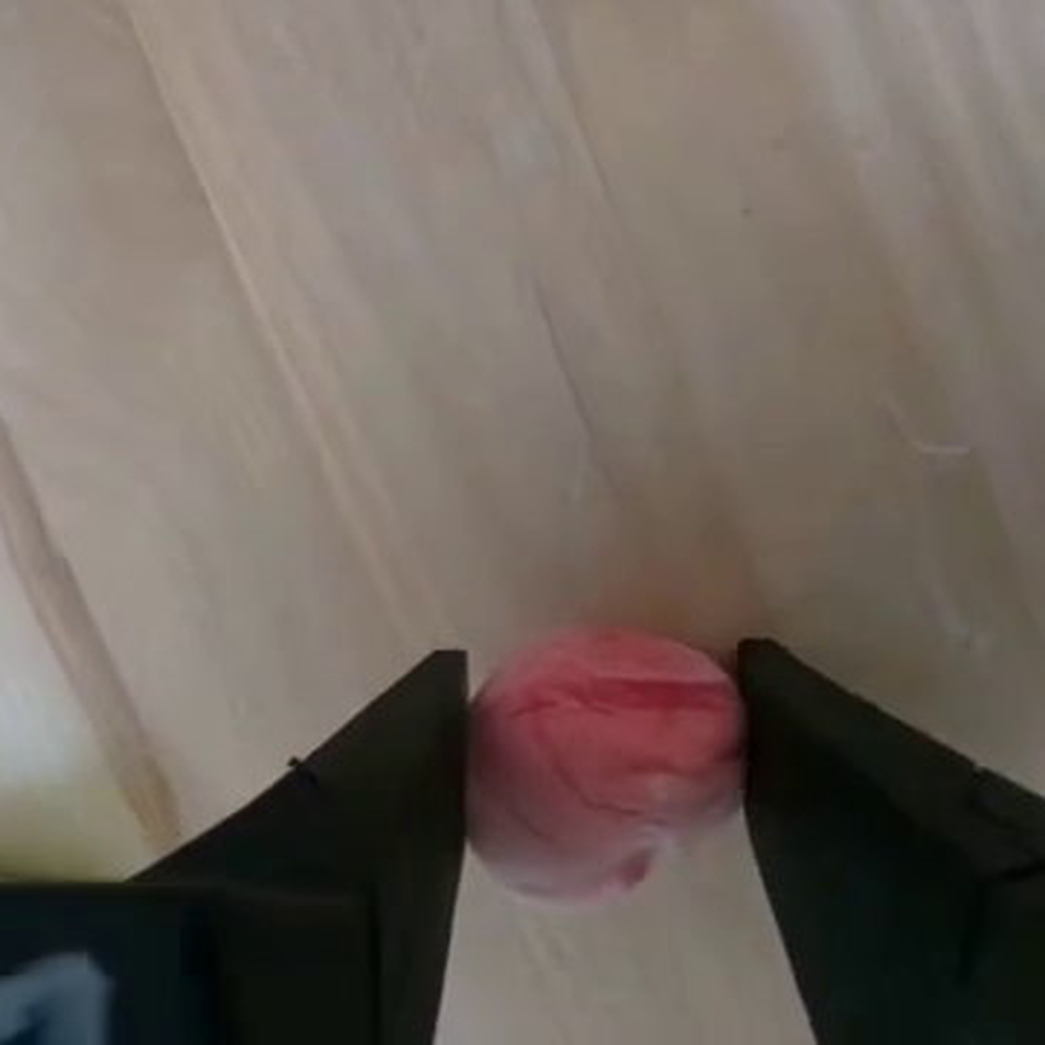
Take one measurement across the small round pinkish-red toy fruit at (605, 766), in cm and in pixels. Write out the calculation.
Actual span ~ 2.6 cm
Opposite edges: (605, 628), (605, 895)
Apparent span = 895 - 628 = 267 px
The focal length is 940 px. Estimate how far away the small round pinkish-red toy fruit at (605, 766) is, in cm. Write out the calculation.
Depth = focal length * actual span / apparent span = 940 * 2.6 / 267 = 9.2 cm
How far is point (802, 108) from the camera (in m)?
0.077
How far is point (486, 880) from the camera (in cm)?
11.3
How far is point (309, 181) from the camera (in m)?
0.093
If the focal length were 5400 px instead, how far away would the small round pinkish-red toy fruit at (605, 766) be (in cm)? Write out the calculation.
Depth = focal length * actual span / apparent span = 5400 * 2.6 / 267 = 52.6 cm
